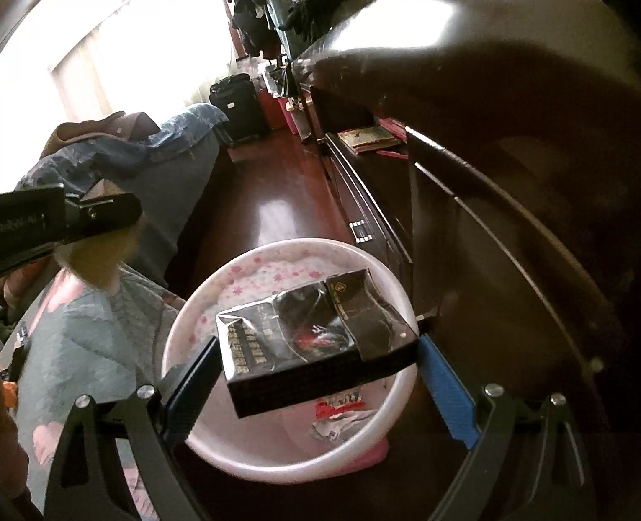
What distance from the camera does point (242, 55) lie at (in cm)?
196.8

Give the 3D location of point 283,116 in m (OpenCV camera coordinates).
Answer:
(-0.372, -1.452, 2.290)

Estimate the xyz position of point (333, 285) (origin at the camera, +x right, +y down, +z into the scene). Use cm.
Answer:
(0.7, 1.3, 13.3)

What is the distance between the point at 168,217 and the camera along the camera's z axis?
0.893 m

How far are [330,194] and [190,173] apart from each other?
72.3 cm

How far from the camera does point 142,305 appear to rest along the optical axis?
0.332 metres

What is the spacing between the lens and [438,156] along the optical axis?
0.135m

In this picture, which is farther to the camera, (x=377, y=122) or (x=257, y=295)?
(x=377, y=122)

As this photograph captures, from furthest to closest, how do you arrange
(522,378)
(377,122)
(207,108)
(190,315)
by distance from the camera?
(207,108)
(377,122)
(190,315)
(522,378)

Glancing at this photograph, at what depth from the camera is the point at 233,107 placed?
2.084m

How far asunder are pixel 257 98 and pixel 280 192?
4.915 ft

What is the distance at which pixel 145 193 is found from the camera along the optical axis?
0.747m

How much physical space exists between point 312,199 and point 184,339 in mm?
1076

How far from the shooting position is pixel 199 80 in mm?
2043

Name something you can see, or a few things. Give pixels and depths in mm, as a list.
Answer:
- round pink-white trash bin (186,336): 221 mm
- black box (316,340): 103 mm

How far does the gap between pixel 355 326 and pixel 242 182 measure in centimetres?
168.1

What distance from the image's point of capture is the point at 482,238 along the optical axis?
11.4 cm

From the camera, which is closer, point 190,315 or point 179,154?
point 190,315
